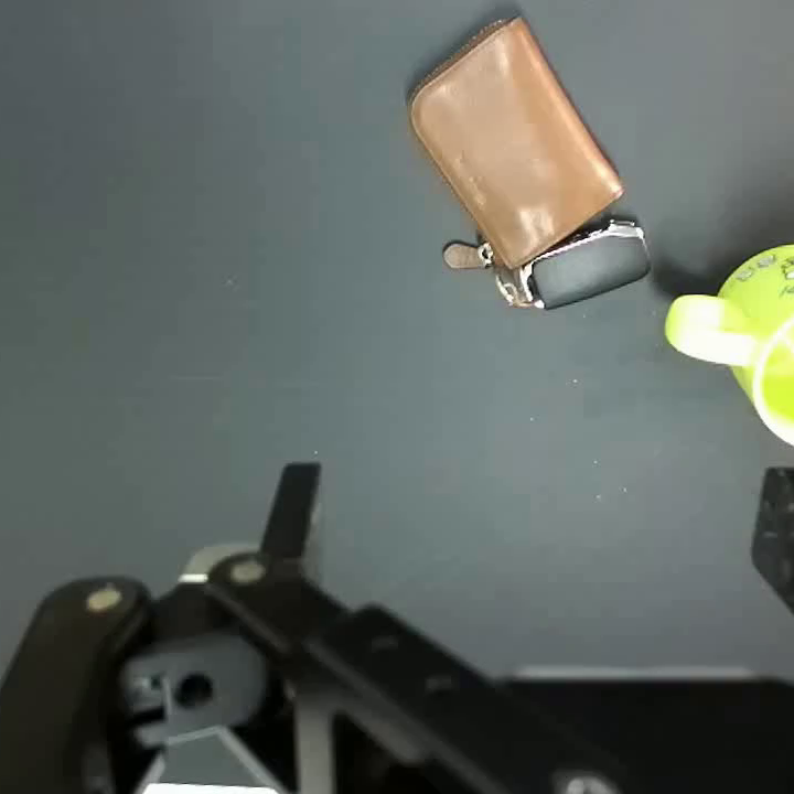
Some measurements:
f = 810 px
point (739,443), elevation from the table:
0.0 centimeters
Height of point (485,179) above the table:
2.4 centimeters
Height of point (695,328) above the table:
6.6 centimeters
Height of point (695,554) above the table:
0.0 centimeters
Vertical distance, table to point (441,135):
2.2 centimeters
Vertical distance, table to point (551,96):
1.8 centimeters
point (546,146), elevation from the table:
2.1 centimeters
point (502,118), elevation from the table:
2.1 centimeters
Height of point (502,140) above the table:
2.2 centimeters
